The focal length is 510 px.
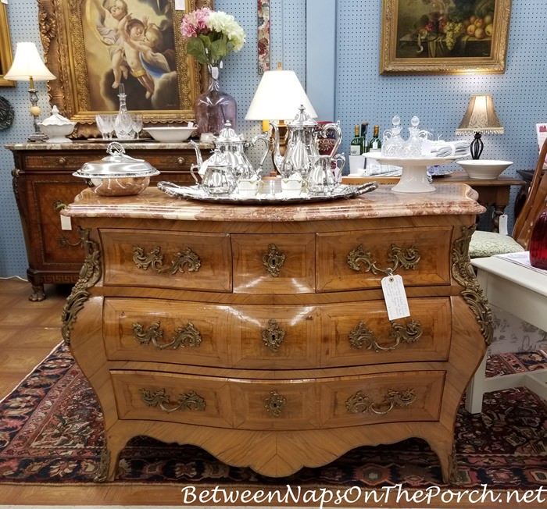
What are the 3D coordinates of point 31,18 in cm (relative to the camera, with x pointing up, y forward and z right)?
(201, 432, -206)

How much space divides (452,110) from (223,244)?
328 cm

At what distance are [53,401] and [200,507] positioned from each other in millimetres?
1223

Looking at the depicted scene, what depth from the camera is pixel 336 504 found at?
78.7 inches

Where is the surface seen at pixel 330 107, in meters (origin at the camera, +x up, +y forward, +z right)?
(1.25, 4.30, 0.49)

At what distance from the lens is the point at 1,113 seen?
449 cm

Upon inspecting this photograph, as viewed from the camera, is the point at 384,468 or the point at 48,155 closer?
the point at 384,468

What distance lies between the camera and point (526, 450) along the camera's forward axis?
2.28m

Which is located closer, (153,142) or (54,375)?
(54,375)

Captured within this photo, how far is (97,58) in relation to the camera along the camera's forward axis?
4.28 meters

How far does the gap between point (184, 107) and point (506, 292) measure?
123 inches

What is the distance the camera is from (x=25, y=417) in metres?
2.62

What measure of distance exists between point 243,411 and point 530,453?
1.33 meters

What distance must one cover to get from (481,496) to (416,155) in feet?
4.51

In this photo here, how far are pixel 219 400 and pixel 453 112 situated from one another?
3.46 meters

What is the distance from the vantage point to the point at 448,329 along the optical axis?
188 centimetres

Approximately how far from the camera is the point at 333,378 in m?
1.90

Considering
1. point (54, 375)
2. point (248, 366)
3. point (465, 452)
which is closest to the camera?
point (248, 366)

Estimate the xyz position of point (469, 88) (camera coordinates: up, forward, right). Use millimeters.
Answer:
(1402, 4289, 1653)

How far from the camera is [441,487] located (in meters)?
2.06

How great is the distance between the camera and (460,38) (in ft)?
13.8

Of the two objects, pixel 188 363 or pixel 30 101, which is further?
pixel 30 101

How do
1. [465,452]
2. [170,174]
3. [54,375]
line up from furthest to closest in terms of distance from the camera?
[170,174], [54,375], [465,452]
